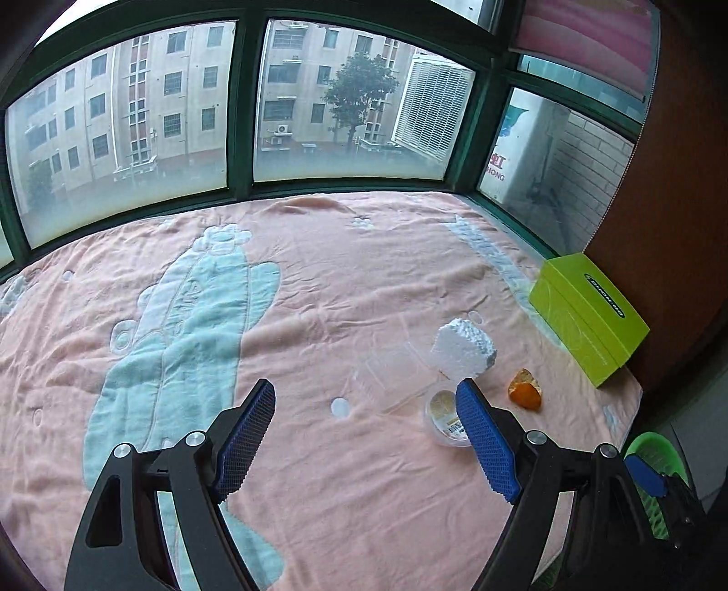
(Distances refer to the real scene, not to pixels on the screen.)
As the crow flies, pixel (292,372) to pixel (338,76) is 58 centimeters.
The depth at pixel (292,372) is 27 centimeters.
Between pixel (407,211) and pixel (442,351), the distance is 40 centimeters.
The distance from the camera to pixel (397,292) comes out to 39 centimeters.
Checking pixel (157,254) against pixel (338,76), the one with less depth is pixel (157,254).
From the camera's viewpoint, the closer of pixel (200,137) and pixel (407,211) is pixel (200,137).
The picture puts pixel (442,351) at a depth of 29 centimeters.
